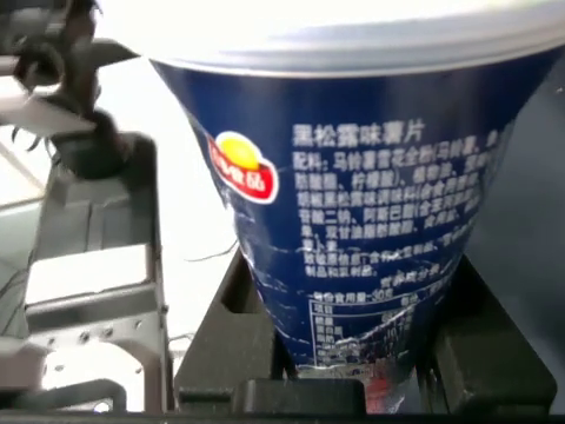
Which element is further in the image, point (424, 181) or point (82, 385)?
point (82, 385)

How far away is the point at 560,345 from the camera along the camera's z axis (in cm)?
26.3

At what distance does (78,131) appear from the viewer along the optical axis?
1.576 feet

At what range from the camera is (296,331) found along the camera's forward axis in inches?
2.98

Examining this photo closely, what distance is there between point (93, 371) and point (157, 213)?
203 mm

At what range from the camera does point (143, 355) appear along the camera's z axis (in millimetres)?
434

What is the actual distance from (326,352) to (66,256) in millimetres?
485

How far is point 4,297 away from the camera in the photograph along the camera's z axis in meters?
1.42

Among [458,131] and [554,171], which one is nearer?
[458,131]

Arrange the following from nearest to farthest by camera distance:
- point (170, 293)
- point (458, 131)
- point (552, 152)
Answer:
1. point (458, 131)
2. point (552, 152)
3. point (170, 293)

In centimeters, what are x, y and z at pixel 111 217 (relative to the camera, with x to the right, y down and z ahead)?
(-22.1, 0.7, 51.6)

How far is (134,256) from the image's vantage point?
0.48m

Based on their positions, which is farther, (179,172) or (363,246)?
(179,172)

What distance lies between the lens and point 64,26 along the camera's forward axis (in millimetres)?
384

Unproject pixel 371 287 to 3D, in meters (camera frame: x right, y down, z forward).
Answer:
(0.014, 0.012, 0.061)

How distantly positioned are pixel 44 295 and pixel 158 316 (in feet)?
0.41

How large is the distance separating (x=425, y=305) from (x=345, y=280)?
0.77 inches

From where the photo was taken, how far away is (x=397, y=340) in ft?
0.25

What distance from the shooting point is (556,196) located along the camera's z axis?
33.3 centimetres

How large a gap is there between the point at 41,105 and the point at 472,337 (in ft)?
1.60

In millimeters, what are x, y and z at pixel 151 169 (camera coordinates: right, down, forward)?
(-187, -62, 566)

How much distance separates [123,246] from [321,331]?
1.527 feet

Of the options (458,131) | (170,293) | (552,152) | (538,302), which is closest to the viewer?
(458,131)
